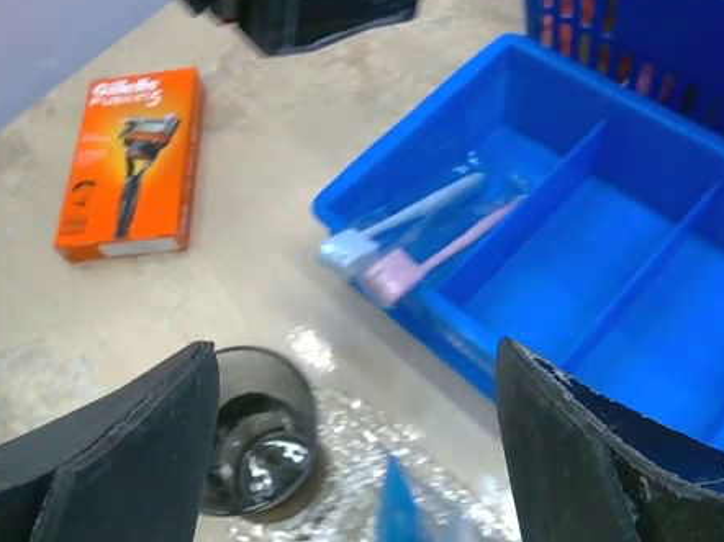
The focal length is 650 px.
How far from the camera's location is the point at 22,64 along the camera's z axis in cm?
60.3

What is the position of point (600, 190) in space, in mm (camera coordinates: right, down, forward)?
(173, -58, 468)

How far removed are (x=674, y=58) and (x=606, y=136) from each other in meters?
0.066

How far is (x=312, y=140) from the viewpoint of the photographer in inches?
21.15

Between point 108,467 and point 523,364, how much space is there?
7.6cm

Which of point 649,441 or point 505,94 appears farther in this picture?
point 505,94

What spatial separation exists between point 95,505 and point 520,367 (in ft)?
0.258

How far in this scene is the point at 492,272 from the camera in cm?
43.8

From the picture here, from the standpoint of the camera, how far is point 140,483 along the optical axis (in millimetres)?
95

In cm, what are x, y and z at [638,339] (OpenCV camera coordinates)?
(17.6, 4.4, 41.1)

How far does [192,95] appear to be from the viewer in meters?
0.549

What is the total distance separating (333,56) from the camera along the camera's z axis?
0.583 metres

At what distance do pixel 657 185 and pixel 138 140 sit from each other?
40.0 cm

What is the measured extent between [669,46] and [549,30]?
9.1 centimetres

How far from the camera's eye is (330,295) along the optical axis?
463 millimetres

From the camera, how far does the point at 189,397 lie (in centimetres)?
12.2

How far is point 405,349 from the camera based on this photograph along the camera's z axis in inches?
17.09

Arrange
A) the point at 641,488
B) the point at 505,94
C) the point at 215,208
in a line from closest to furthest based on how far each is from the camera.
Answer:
the point at 641,488 → the point at 505,94 → the point at 215,208

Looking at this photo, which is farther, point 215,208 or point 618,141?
point 215,208

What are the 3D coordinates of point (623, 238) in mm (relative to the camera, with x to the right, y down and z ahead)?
(182, -23, 447)

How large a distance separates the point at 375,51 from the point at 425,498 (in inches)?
15.21

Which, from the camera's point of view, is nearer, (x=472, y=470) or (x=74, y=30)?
(x=472, y=470)

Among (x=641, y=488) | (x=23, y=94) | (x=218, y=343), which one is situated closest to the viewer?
(x=641, y=488)
